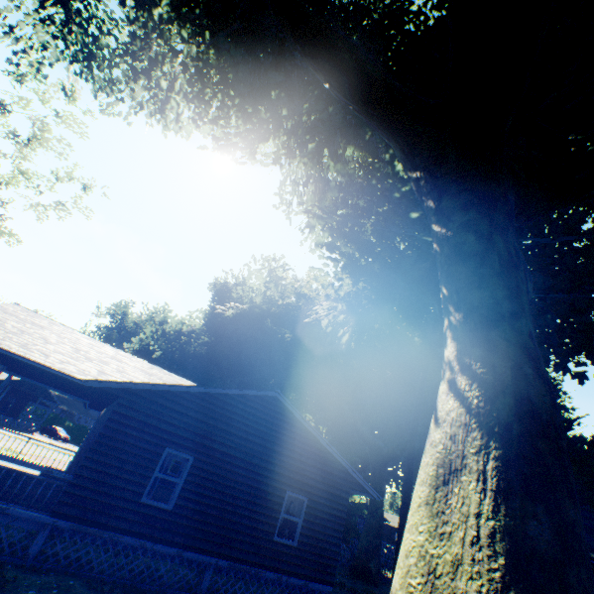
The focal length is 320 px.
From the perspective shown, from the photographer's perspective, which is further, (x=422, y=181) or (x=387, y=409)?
(x=387, y=409)

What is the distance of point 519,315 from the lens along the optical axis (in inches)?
266

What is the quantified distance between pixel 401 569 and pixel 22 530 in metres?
12.5

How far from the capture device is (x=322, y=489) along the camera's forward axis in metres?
13.4

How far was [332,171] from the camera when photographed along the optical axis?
16.9 m

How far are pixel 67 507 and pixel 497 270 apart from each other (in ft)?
43.1

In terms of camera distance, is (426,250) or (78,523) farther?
(426,250)

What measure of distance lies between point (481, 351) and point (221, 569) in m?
11.0

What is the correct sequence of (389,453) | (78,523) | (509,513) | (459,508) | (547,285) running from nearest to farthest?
(509,513) < (459,508) < (78,523) < (547,285) < (389,453)

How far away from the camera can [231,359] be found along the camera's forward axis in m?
27.7

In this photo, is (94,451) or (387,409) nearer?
(94,451)

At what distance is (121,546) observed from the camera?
968 centimetres

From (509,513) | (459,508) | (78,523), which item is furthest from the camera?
(78,523)

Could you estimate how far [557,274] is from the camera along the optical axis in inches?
567

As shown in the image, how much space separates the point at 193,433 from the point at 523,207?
45.7 ft

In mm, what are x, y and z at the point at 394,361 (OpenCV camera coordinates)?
(6962, 4575, 22563)

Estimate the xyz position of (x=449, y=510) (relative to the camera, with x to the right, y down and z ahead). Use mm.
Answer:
(2588, 3596, 5381)

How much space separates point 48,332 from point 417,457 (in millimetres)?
25350

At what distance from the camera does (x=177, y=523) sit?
10.5m

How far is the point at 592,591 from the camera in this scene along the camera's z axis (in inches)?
178

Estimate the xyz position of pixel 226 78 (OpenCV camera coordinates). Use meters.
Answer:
(-3.90, -12.19, 17.56)

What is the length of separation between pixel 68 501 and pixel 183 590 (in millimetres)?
4508

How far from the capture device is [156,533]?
399 inches
